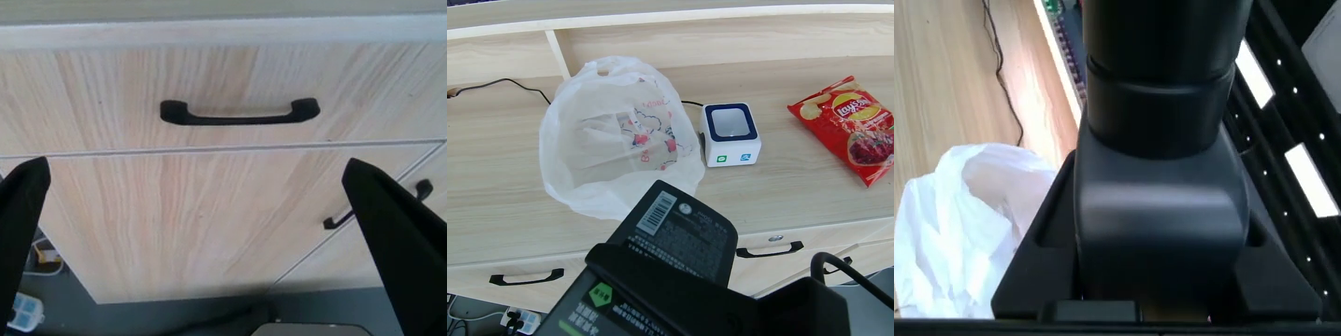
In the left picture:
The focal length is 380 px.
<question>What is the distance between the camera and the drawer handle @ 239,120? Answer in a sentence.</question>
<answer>The camera is 11.9 inches from the drawer handle @ 239,120.</answer>
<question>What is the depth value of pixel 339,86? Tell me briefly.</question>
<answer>Looks like 12.3 inches.</answer>
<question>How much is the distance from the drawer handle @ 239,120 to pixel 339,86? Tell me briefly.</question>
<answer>approx 3.2 inches</answer>
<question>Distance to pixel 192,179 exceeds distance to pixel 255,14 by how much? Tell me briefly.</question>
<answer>By about 6.4 inches.</answer>
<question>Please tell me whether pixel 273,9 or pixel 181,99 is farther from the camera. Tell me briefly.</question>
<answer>pixel 181,99</answer>
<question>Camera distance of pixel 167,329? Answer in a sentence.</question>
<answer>It's roughly 36.7 inches from the lens.</answer>
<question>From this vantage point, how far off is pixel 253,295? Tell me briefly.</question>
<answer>Approximately 39.4 inches.</answer>
